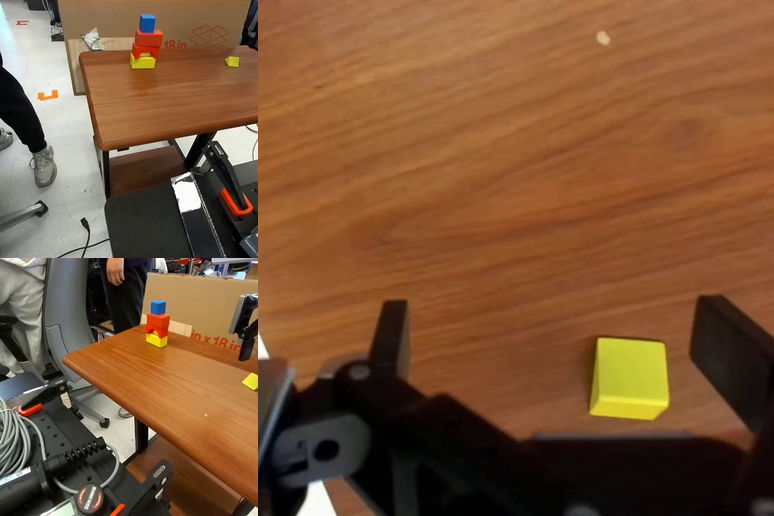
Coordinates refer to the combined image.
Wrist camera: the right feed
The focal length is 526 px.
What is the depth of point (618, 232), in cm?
23.5
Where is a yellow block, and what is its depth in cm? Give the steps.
Pixel: (631, 373)
Endpoints: (627, 419), (635, 339)
Size in the image = √((635 − 627)² + (419 − 339)²) = 80 px
Physical size ≈ 4.0 cm
Distance = focal length × physical size ÷ size in the image = 526 × 4.0 ÷ 80 = 26.3 cm
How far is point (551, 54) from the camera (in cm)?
21.7
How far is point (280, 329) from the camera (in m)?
0.269
